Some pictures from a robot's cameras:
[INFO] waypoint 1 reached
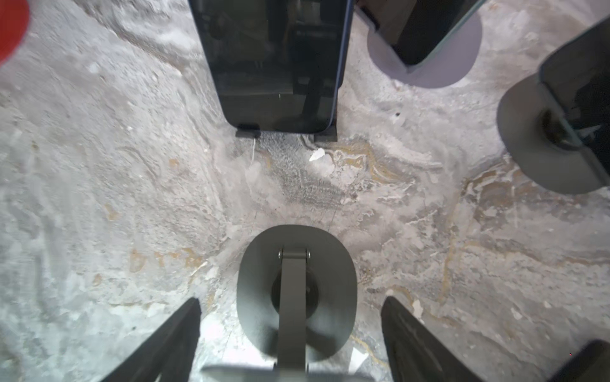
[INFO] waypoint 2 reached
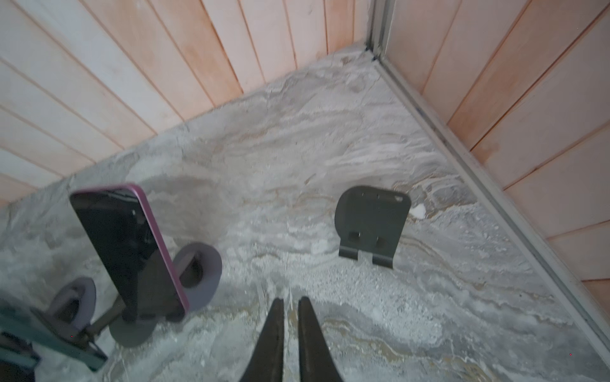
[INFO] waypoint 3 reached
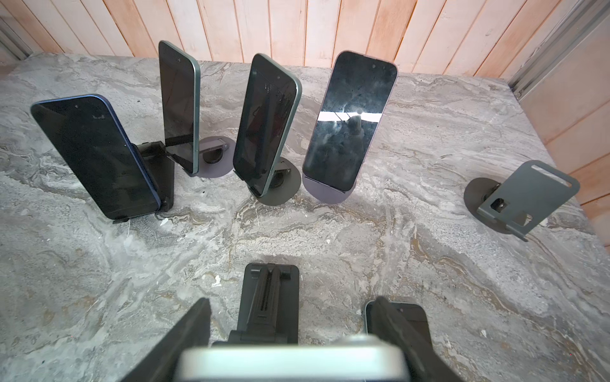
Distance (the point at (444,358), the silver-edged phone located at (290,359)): 0.28 m
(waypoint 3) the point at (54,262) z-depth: 0.29 m
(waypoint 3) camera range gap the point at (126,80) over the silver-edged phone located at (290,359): 0.41 m
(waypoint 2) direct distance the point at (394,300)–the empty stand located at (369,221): 0.09 m
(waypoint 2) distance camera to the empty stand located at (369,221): 0.22 m
